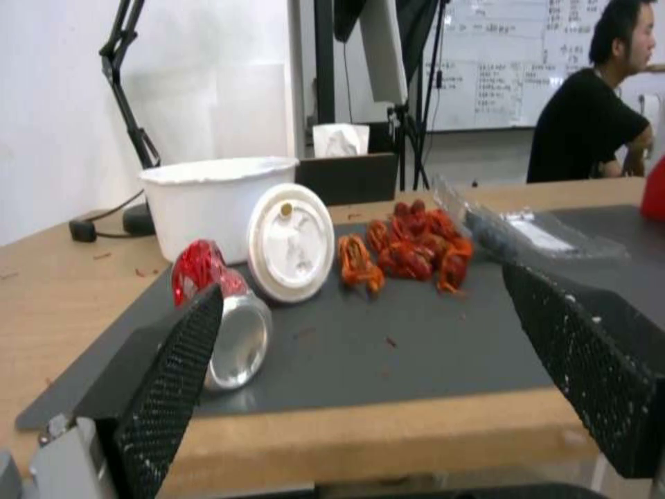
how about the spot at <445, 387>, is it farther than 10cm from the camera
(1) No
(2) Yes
(2) Yes
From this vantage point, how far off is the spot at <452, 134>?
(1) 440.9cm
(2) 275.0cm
(2) 275.0cm
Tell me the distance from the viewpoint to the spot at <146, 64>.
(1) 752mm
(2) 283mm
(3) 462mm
(1) 752mm
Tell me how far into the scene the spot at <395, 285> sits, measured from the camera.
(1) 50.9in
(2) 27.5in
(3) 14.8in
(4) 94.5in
(3) 14.8in
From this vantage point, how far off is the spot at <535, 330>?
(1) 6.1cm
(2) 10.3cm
(2) 10.3cm
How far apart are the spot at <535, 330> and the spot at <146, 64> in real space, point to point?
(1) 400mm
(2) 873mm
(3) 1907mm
(2) 873mm
